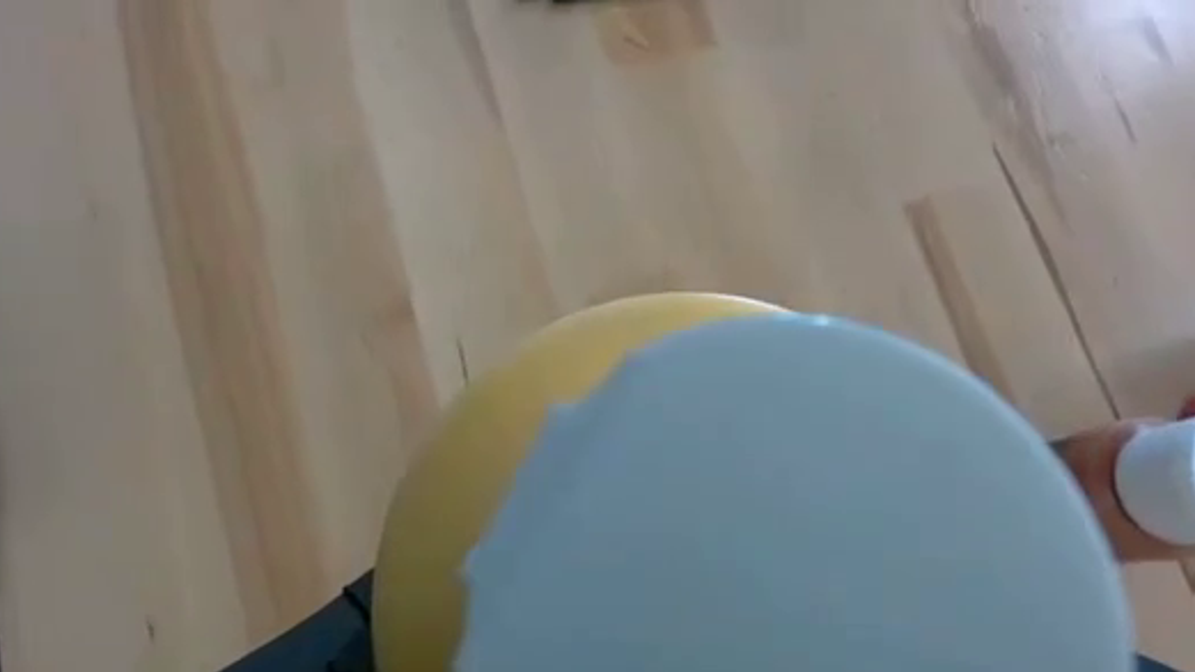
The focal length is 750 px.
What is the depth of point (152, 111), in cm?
25.9
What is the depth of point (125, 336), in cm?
24.0
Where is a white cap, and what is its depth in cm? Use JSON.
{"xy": [797, 576], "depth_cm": 5.2}
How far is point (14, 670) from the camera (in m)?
0.215
